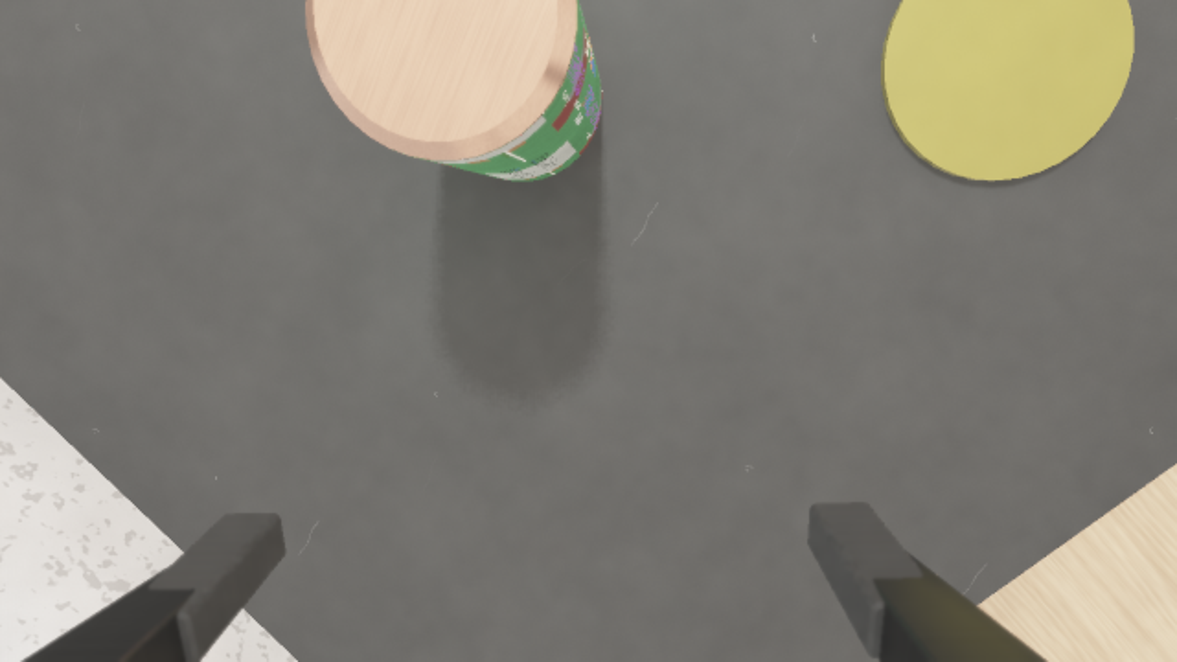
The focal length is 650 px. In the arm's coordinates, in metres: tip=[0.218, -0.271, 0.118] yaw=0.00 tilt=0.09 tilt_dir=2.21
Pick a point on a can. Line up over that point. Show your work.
Can: pixel (464, 79)
Where the gripper would land: (602, 327)
Offset right in the picture ≈ -0.024 m
Offset up in the picture ≈ 0.081 m
Picture right, in the arm's axes = (cos(yaw), sin(yaw)) = (cos(0.00), sin(0.00)) = (1.000, 0.000)
Picture up, in the arm's axes = (-sin(yaw), cos(yaw)) = (0.000, 1.000)
Move = offset right × picture right + offset up × picture up = -0.024 × (1.000, 0.000) + 0.081 × (0.000, 1.000) = (-0.024, 0.081) m
Target = tip + move = (0.218, -0.271) + (-0.024, 0.081) = (0.194, -0.190) m
Distance to move = √((-0.024)² + 0.081²) = 0.084 m
Already lined up (within 0.02 m)? 0.084 ≥ 0.02, so no
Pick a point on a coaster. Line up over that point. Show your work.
Coaster: pixel (1003, 79)
Where the gripper would land: (602, 327)
Offset right in the picture ≈ 0.158 m
Offset up in the picture ≈ 0.095 m
Picture right, in the arm's axes = (cos(yaw), sin(yaw)) = (cos(0.00), sin(0.00)) = (1.000, 0.000)
Picture up, in the arm's axes = (-sin(yaw), cos(yaw)) = (0.000, 1.000)
Move = offset right × picture right + offset up × picture up = 0.158 × (1.000, 0.000) + 0.095 × (0.000, 1.000) = (0.158, 0.095) m
Target = tip + move = (0.218, -0.271) + (0.158, 0.095) = (0.376, -0.176) m
Distance to move = √(0.158² + 0.095²) = 0.184 m
Already lined up (within 0.02 m)? 0.184 ≥ 0.02, so no
